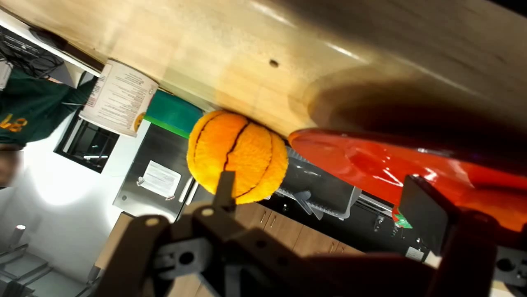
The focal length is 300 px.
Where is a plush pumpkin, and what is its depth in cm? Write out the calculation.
Position in the image: (233, 145)
Edges: (190, 135), (281, 181)
Size in pixels = sqrt((281 - 190)**2 + (181 - 135)**2) = 102 px
True size ~ 12.8 cm
Distance = focal length * true size / size in pixels = 300 * 12.8 / 102 = 37.6 cm
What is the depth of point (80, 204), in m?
3.74
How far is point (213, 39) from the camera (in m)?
0.16
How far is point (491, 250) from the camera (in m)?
0.09
